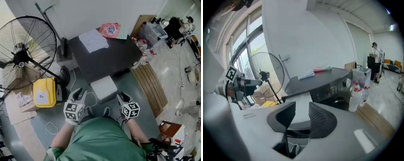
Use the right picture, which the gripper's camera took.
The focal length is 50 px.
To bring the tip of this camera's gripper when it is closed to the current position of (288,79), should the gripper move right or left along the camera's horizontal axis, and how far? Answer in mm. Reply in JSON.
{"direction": "left", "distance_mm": 303}

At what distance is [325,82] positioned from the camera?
0.978ft

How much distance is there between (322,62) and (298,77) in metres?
0.723

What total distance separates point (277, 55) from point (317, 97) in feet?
3.446

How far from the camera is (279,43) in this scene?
802mm

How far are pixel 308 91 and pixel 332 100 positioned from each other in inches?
7.69

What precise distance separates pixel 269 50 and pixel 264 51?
52.3cm

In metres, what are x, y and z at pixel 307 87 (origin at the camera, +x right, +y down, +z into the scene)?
(0.035, 0.059, 0.315)

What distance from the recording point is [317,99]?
29.0 centimetres

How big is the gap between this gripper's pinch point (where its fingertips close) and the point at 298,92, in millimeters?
192

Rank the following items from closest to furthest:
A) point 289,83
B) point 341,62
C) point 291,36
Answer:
point 289,83 → point 291,36 → point 341,62

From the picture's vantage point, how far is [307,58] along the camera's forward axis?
3.063 feet

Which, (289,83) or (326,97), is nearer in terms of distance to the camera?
(326,97)

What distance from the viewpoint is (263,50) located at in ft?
3.499

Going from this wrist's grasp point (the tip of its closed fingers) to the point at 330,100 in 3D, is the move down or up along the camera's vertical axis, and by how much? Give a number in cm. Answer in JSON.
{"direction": "down", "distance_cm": 10.8}

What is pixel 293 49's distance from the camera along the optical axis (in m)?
0.869

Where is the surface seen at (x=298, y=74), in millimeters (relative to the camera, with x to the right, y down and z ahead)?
(-91, -103, 1014)

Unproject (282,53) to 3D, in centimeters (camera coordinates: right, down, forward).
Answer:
(-40.5, -51.4, 87.7)

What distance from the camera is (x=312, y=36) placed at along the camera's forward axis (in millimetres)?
800

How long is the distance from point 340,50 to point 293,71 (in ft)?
4.193

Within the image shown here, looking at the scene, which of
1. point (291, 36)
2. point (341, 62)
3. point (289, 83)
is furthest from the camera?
point (341, 62)

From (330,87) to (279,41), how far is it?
1193mm

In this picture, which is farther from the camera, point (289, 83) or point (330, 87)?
point (289, 83)

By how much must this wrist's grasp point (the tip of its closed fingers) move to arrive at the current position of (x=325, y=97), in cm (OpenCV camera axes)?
(16.4, 7.7, 18.5)

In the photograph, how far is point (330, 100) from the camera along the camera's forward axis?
299 millimetres

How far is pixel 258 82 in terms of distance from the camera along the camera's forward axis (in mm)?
170

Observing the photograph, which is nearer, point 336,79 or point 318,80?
point 336,79
